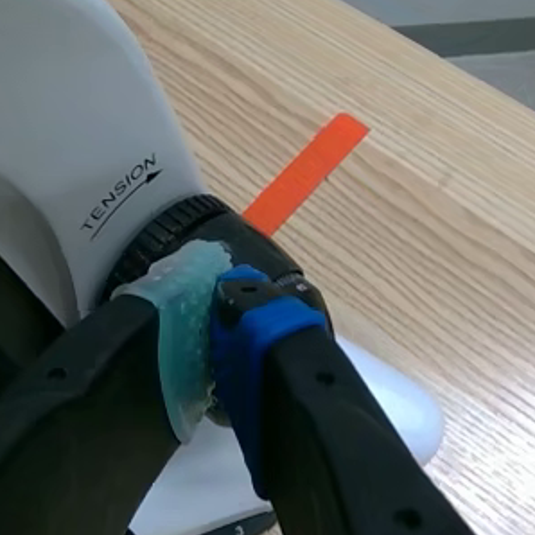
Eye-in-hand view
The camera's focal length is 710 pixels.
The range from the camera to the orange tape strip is 38.6 cm.
